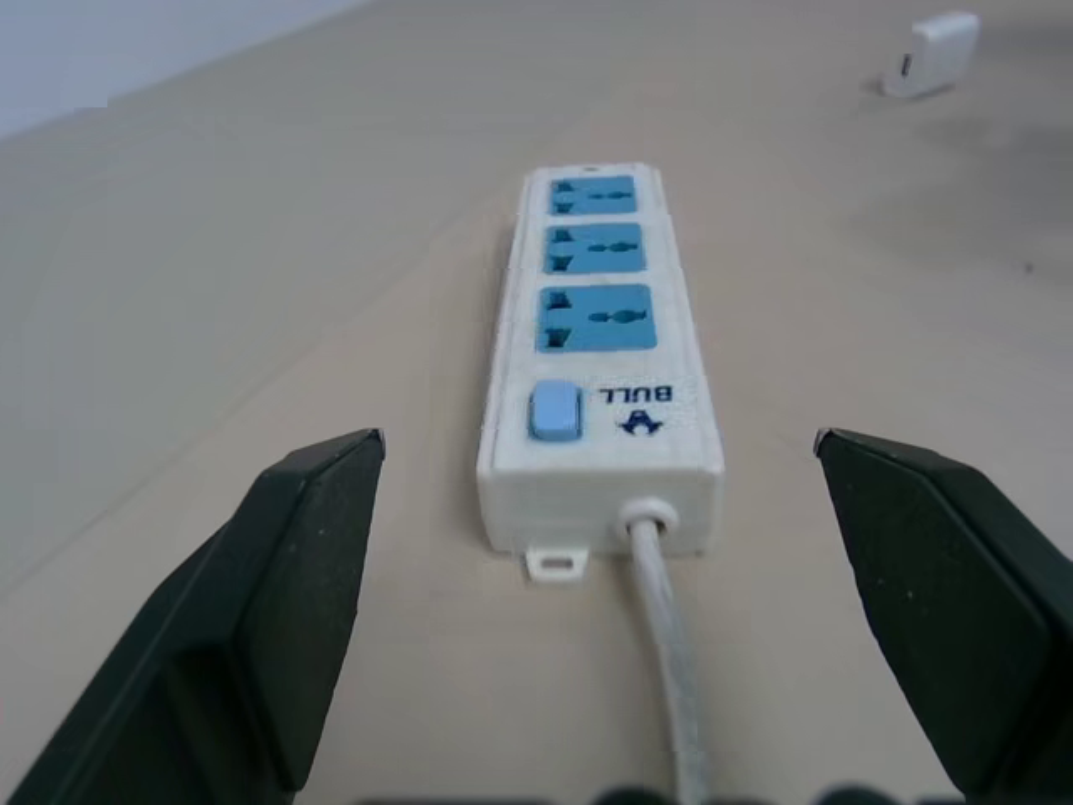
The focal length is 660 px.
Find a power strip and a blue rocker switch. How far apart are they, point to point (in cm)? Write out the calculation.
Power strip: pixel (601, 440), depth ≈ 15.7 cm
Blue rocker switch: pixel (557, 398), depth ≈ 16.2 cm
Gap across the image ≈ 1.4 cm
Depth gap = 16.2 - 15.7 = 0.5 cm
Total distance = √(gap across the image² + depth gap²) = √(1.4² + 0.5²) = 1.5 cm
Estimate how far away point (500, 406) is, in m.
0.168
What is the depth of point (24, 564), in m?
0.190
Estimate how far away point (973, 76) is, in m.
0.397
